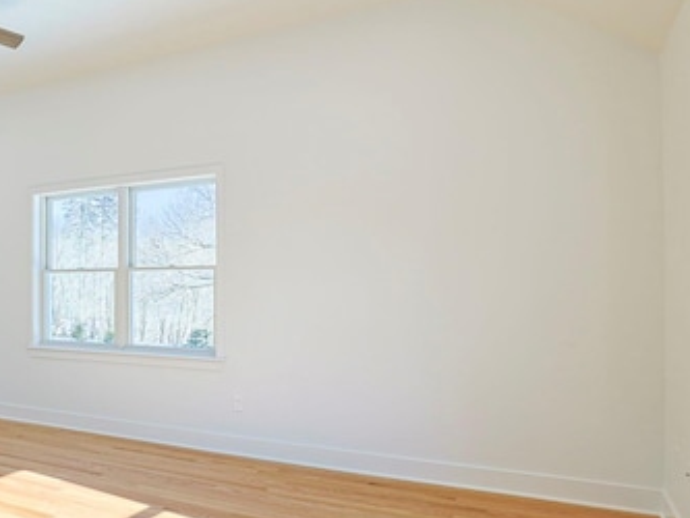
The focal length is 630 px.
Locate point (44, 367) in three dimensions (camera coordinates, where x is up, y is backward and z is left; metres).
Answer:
(-0.93, -5.01, 2.57)

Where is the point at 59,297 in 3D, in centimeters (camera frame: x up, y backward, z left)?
(-33, -518, 251)

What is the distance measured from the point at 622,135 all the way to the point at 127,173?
3.32 meters

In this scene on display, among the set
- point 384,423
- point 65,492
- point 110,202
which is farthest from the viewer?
point 110,202

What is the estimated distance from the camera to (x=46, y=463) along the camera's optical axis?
3893 mm

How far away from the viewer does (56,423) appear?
4.90m

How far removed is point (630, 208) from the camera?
3.73 metres

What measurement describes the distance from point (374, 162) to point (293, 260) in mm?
821

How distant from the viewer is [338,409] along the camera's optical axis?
4.13 meters

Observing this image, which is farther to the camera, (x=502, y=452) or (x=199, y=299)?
(x=199, y=299)

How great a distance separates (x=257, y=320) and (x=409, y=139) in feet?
5.06

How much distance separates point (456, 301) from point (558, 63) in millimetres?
1441

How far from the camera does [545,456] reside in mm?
3790

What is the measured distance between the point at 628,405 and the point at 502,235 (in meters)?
1.12

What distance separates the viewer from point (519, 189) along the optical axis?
12.8 ft

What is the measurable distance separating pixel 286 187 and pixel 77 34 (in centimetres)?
179

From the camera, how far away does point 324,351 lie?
4.17 metres

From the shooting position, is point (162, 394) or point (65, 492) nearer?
point (65, 492)

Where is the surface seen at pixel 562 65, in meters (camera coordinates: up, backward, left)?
(1.07, -3.85, -1.16)

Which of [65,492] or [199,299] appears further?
[199,299]

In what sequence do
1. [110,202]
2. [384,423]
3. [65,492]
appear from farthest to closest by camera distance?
[110,202] → [384,423] → [65,492]

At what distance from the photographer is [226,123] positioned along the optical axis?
4486 millimetres

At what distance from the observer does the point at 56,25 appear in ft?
13.1
